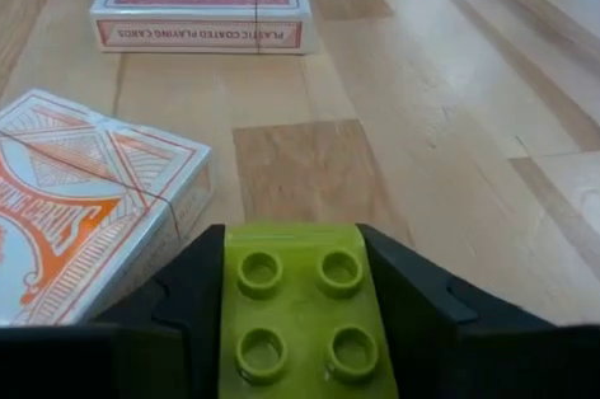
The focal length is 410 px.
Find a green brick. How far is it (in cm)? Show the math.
Position in the image: (299, 304)
Edge pixels: (223, 311), (378, 311)
Apparent span = 378 - 223 = 155 px
Physical span ≈ 3.1 cm
Distance from the camera = focal length · physical span / apparent span = 410 · 3.1 / 155 = 8.2 cm
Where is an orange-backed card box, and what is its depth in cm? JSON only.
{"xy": [0, 242], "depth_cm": 9.3}
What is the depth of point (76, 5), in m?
0.207
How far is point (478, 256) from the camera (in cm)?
11.3
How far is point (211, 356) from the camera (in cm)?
7.7
